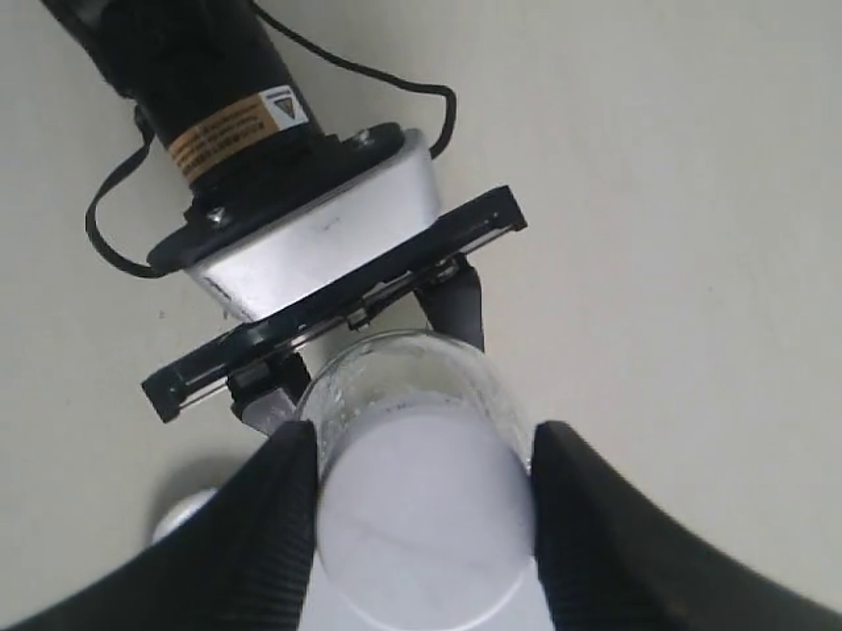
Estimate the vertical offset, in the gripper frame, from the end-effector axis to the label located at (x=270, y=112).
up by 52 millimetres
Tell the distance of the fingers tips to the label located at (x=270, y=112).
158 millimetres
